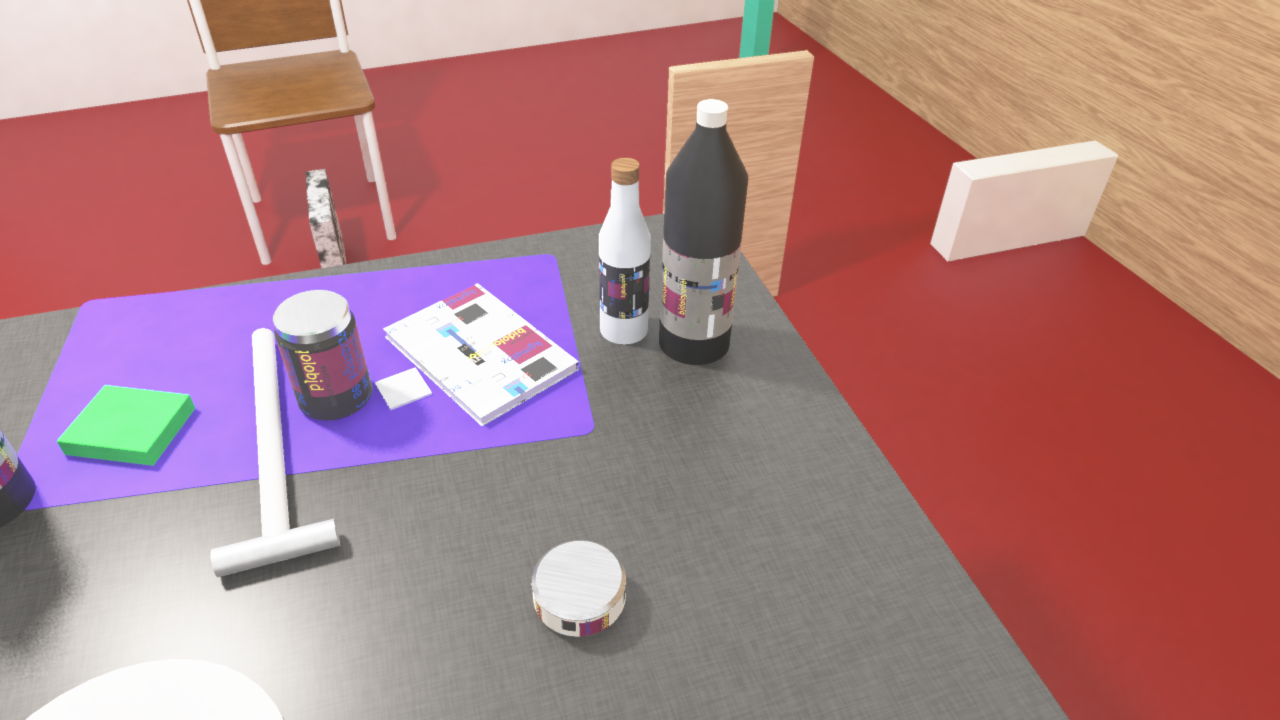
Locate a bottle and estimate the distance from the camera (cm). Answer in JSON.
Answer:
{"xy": [702, 241], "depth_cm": 94.4}

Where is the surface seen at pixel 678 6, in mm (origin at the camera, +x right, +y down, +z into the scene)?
(179, -1648, 4118)

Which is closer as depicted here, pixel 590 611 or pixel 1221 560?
pixel 590 611

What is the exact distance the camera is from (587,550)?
816 millimetres

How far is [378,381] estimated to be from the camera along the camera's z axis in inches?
40.33

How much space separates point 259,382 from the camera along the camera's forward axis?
3.245 ft

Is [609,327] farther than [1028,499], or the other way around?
[1028,499]

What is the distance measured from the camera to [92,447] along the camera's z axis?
3.018ft

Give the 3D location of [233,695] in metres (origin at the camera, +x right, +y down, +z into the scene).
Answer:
(-0.335, 0.276, 0.727)

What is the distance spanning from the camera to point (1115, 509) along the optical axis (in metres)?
2.04

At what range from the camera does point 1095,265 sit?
277.1cm

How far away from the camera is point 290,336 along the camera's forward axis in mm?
899

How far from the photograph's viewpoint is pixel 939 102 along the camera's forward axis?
133.48 inches

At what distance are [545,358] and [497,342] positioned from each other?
6.6 centimetres

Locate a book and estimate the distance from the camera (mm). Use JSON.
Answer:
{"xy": [481, 353], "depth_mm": 1048}

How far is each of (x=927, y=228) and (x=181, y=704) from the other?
2654mm

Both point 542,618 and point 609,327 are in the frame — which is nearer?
point 542,618

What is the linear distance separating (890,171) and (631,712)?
2.79 m

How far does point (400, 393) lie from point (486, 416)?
0.11 meters
